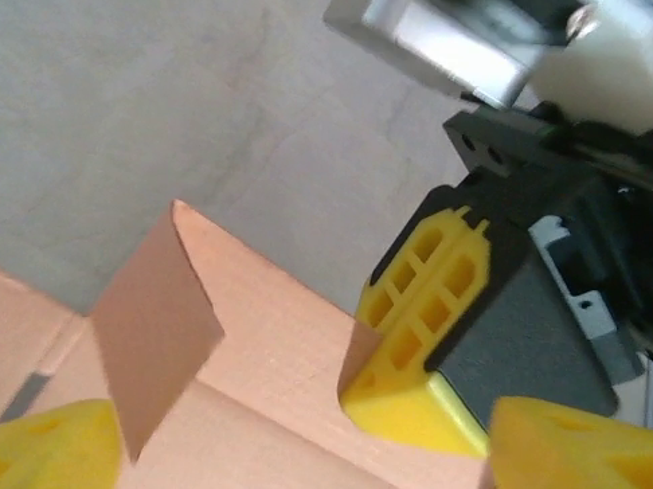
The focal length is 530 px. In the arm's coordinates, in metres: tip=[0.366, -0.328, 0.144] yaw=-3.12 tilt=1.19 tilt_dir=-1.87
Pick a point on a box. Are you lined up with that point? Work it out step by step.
Box: pixel (243, 434)
Where the gripper would land if it went straight down: (151, 482)
Error right in the image ~ 0.019 m
Error up in the image ~ 0.013 m
Image right, in the arm's axes = (cos(yaw), sin(yaw)) = (cos(-3.12), sin(-3.12)) = (-1.000, -0.022)
Image up, in the arm's axes = (-sin(yaw), cos(yaw)) = (0.022, -1.000)
Move = error right * image right + error up * image up = 0.019 * (-1.000, -0.022) + 0.013 * (0.022, -1.000) = (-0.019, -0.013) m
Goal = tip + move = (0.366, -0.328) + (-0.019, -0.013) = (0.347, -0.341) m
Length of the move = sqrt((-0.019)**2 + (-0.013)**2) = 0.023 m
Lined up (within 0.02 m)? 0.023 >= 0.02, so no
